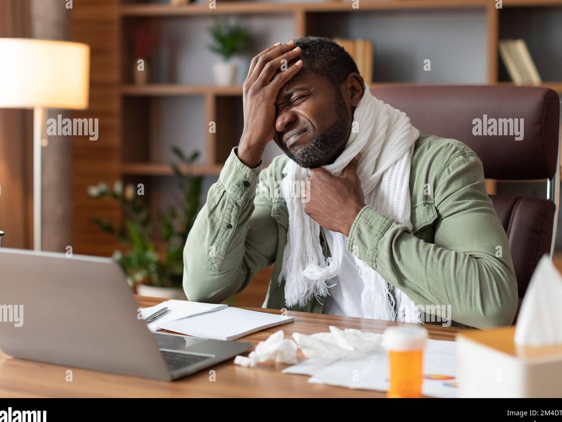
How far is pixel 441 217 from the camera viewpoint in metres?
1.33

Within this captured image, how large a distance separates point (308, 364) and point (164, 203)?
2.79 m

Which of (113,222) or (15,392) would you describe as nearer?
(15,392)

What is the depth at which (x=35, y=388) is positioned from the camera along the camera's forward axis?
824 millimetres

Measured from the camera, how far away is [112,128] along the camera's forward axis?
3.41m

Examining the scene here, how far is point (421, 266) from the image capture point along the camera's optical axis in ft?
3.87

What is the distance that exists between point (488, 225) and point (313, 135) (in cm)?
38

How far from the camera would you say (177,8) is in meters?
3.22

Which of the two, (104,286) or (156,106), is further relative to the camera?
(156,106)

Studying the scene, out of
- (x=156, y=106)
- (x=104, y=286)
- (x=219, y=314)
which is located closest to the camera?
(x=104, y=286)

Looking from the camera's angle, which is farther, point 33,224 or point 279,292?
point 33,224

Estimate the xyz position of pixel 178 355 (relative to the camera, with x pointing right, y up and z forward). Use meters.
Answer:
(-0.14, -0.19, 0.93)

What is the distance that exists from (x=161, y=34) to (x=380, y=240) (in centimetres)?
261

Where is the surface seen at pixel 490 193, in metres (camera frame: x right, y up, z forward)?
(0.61, 0.05, 2.02)

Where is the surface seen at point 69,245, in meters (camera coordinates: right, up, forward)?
(-1.03, -0.17, 3.42)

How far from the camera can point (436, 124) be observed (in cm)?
165

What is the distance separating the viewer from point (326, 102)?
140 centimetres

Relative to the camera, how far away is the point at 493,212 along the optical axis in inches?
50.8

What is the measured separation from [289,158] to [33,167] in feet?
6.51

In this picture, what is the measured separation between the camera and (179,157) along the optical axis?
336cm

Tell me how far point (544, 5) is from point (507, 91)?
4.79ft

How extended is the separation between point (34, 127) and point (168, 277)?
886 millimetres

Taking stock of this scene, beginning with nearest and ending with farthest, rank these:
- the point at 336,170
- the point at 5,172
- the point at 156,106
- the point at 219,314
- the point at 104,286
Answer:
the point at 104,286
the point at 219,314
the point at 336,170
the point at 5,172
the point at 156,106
